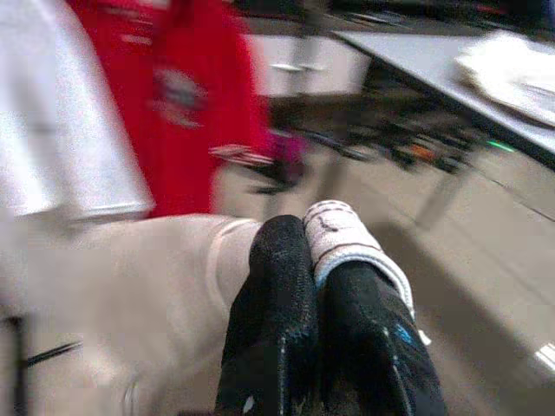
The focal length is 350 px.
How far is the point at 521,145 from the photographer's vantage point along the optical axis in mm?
432

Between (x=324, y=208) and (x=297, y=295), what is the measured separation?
37 mm

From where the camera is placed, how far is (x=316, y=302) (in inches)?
2.67

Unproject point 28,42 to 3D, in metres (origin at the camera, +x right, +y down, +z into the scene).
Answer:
(-0.292, -0.192, 0.407)

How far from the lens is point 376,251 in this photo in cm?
7.1

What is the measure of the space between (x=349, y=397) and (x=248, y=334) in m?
0.02

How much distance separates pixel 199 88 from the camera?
20.44 inches

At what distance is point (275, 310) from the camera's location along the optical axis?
0.195 feet

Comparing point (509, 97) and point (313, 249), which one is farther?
point (509, 97)

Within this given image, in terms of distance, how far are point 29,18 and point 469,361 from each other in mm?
1105

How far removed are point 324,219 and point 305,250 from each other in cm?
1.4

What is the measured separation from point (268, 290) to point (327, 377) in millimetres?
19

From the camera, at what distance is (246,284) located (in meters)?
0.07

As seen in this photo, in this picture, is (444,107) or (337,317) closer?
(337,317)

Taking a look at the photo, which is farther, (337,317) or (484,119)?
(484,119)

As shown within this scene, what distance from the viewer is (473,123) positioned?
47.7cm

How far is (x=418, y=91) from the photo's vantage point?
0.54 meters

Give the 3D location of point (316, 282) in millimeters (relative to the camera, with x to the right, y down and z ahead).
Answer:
(7, 15, 69)

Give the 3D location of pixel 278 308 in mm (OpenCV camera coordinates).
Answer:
(0, 17, 60)

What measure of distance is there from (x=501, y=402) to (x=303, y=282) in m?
1.04

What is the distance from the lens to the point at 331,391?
2.48 inches
